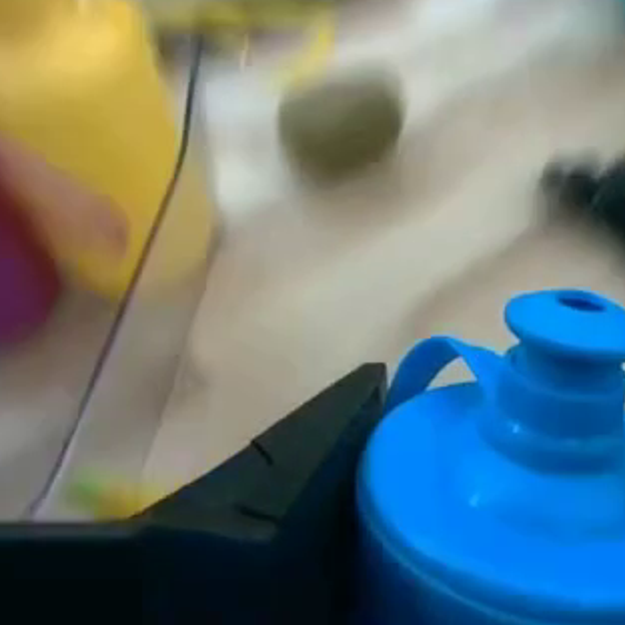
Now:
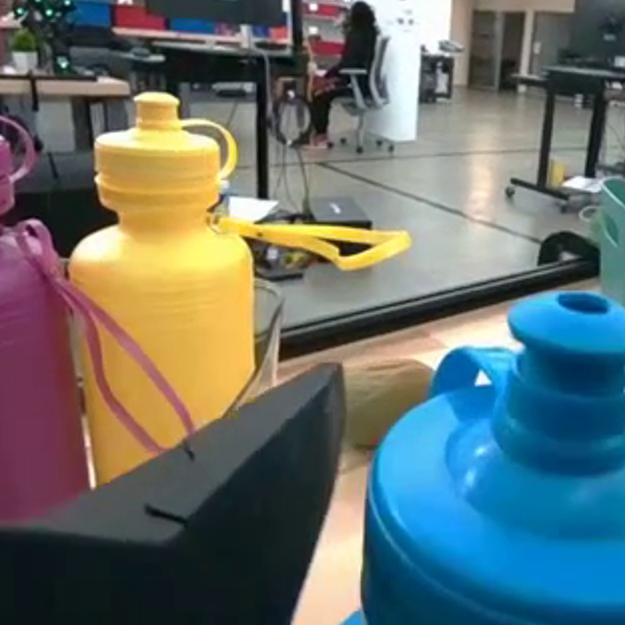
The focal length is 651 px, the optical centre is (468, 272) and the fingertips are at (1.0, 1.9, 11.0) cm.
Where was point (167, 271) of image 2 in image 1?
[46, 82]
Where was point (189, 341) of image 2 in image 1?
[99, 146]
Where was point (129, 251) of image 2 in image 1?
out of view
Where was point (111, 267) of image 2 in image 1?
out of view
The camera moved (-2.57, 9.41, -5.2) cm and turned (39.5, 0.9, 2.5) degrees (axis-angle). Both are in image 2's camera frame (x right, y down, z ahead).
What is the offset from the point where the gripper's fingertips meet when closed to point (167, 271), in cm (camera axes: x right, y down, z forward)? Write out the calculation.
In image 1: (46, 82)
Lens distortion: small
Without the rotation = (46, 82) rotated by (-39.5, -0.9, -2.5) degrees = (9, 573)
Shift in y = 573 - 271 = 302 px
Pixels from centre = 573 - 272 = 301 px
Depth = (focal length * move down - pixels from centre * move ahead) / shift = (651 * 9.41 - 301 * (-5.2)) / 302 = (6125.91 - (-1565.2)) / 302 = 7691.11 / 302 = 25.5 cm
Right of the camera = (x - centre x) * depth / focal length = (167 - 468) * 25.5 / 651 = -11.8 cm
Down from the camera = (y - centre y) * depth / focal length = (271 - 272) * 25.5 / 651 = 0.0 cm
Offset = (right, down, depth) - fingertips = (-11.8, 0.0, 25.5) - (1.0, 1.9, 11.0) = (-12.8, -1.9, 14.5) cm
Would closing now pinch that exact spot? no
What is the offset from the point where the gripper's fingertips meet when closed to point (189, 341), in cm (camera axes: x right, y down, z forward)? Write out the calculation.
In image 1: (99, 146)
Lens distortion: small
Without the rotation = (99, 146) rotated by (-39.5, -0.9, -2.5) degrees = (42, 648)
Shift in y = 648 - 341 = 307 px
Pixels from centre = 648 - 272 = 376 px
Depth = (focal length * move down - pixels from centre * move ahead) / shift = (651 * 9.41 - 376 * (-5.2)) / 307 = (6125.91 - (-1955.2)) / 307 = 8081.11 / 307 = 26.3 cm
Right of the camera = (x - centre x) * depth / focal length = (189 - 468) * 26.3 / 651 = -11.3 cm
Down from the camera = (y - centre y) * depth / focal length = (341 - 272) * 26.3 / 651 = 2.8 cm
Offset = (right, down, depth) - fingertips = (-11.3, 2.8, 26.3) - (1.0, 1.9, 11.0) = (-12.3, 0.9, 15.3) cm
Would closing now pinch that exact spot? no
